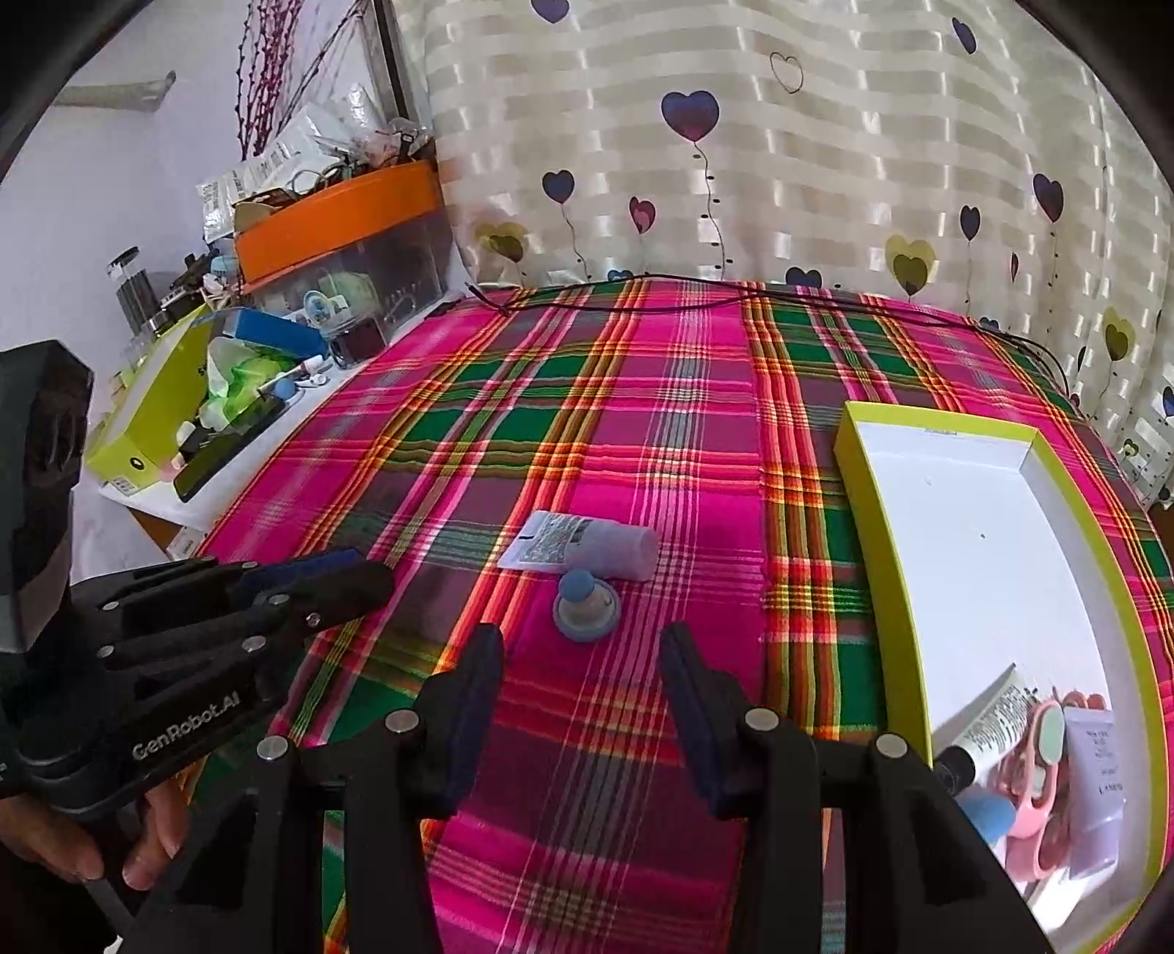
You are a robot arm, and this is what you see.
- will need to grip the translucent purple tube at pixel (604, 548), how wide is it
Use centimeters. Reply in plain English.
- The true width of the translucent purple tube at pixel (604, 548) is 2.3 cm.
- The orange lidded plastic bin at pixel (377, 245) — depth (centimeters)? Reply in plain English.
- The range from the camera to the orange lidded plastic bin at pixel (377, 245) is 44.0 cm.
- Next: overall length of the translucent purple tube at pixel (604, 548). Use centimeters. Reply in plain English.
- The true length of the translucent purple tube at pixel (604, 548), not its pixel size, is 3.6 cm.
